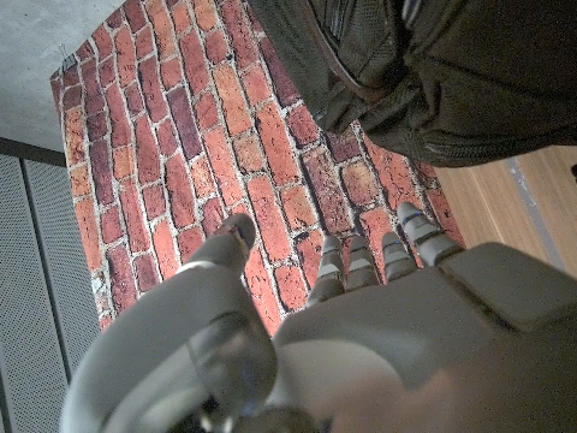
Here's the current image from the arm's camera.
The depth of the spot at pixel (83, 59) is 924 millimeters.
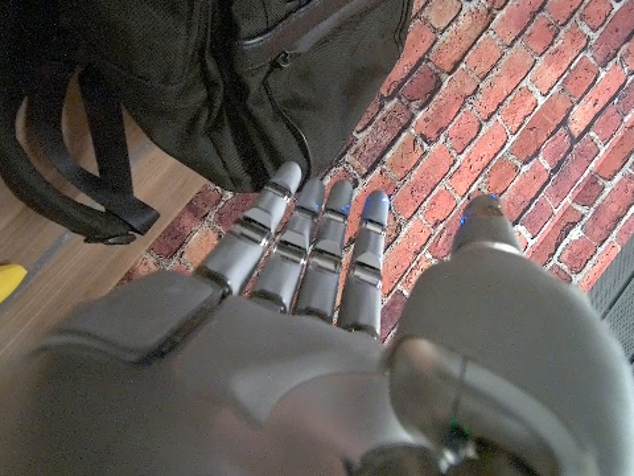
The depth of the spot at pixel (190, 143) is 221 millimeters.
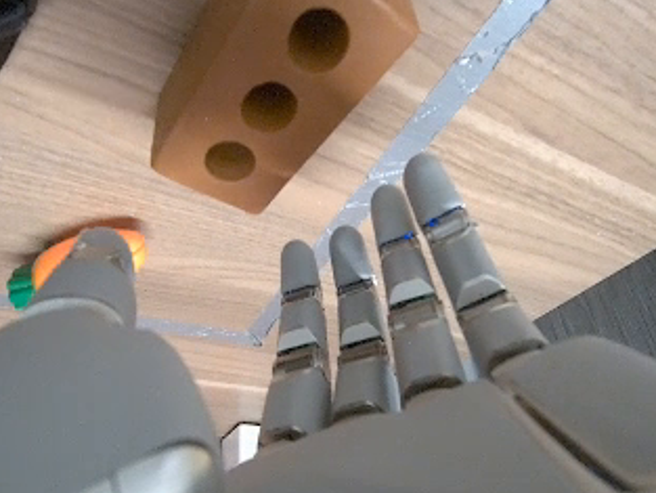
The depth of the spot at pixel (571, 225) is 319 millimeters.
